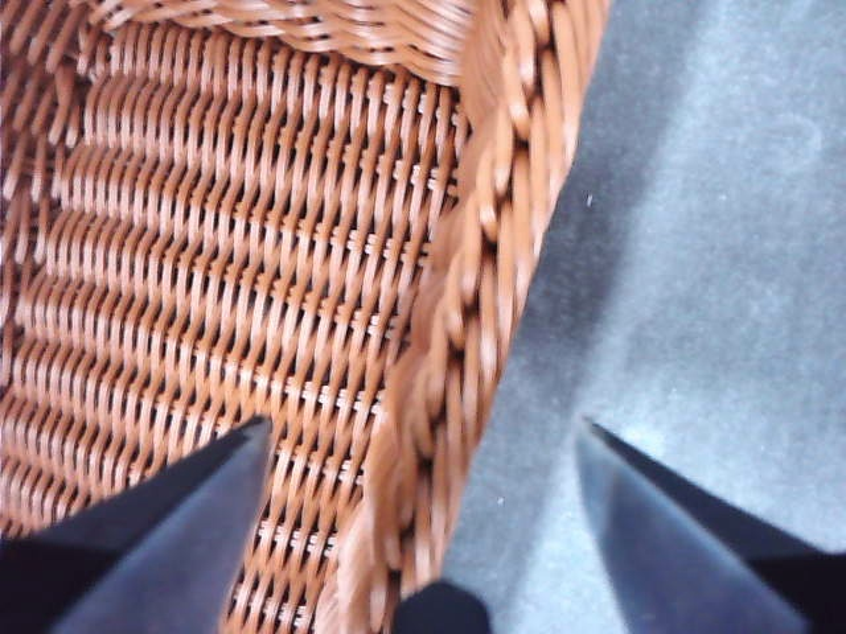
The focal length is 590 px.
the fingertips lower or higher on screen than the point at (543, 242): lower
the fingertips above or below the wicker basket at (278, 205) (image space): below
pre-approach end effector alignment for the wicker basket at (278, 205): left: 5 cm and up: 4 cm
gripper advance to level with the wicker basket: 6 cm
